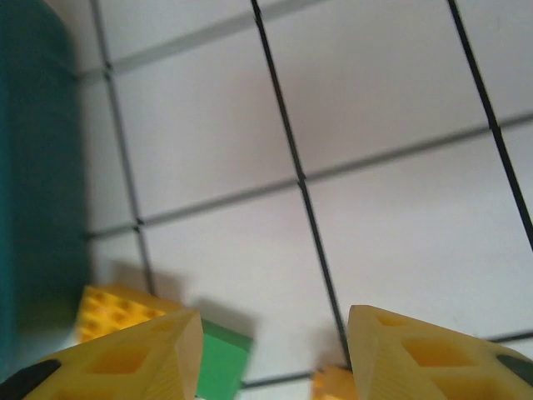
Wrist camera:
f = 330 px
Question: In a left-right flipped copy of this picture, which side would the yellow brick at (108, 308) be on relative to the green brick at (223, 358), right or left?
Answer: Right.

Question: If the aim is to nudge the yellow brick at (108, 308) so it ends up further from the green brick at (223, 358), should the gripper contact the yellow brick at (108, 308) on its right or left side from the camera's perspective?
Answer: Right.

